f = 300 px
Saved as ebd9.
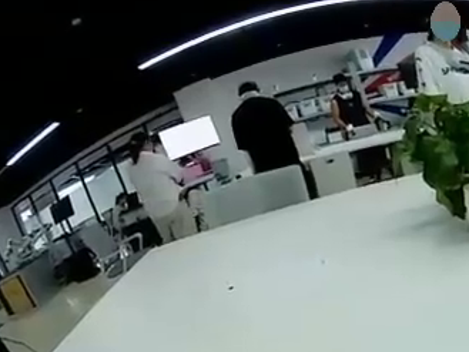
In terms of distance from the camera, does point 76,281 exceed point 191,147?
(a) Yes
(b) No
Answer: (a) Yes
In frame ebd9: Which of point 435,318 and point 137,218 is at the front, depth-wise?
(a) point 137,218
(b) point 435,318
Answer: (b) point 435,318
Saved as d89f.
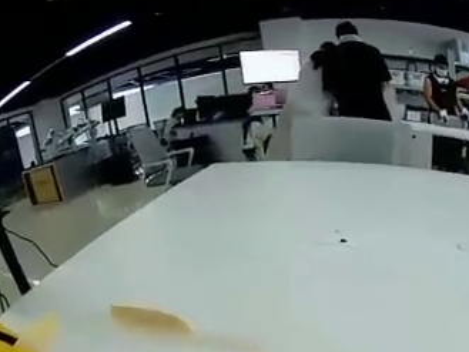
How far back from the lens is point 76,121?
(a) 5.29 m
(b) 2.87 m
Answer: (a) 5.29 m
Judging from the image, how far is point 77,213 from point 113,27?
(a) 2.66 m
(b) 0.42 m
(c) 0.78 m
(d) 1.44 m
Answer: (a) 2.66 m
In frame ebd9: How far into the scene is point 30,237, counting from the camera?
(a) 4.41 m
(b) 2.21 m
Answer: (a) 4.41 m
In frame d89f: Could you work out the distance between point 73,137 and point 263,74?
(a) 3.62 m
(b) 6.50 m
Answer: (a) 3.62 m
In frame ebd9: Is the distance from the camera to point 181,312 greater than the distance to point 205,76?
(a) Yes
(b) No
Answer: (b) No
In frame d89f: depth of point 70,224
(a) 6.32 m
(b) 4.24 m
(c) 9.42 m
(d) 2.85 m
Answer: (d) 2.85 m
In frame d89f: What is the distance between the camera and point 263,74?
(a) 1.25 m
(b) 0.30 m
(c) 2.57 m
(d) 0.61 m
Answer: (c) 2.57 m
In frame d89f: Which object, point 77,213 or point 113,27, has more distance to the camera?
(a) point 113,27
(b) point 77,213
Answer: (a) point 113,27
